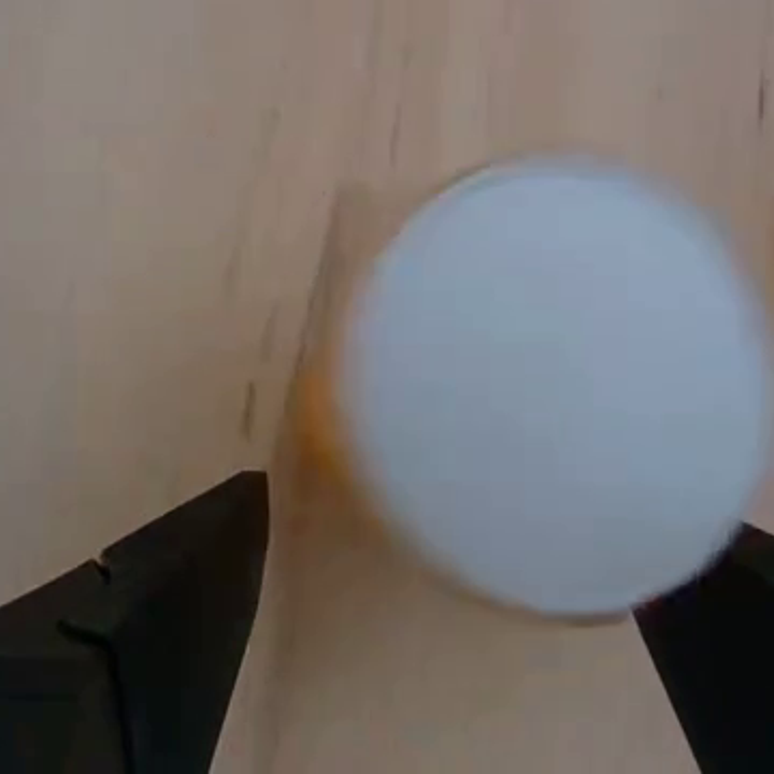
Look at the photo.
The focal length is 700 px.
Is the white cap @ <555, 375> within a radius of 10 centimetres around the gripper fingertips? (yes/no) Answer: Yes
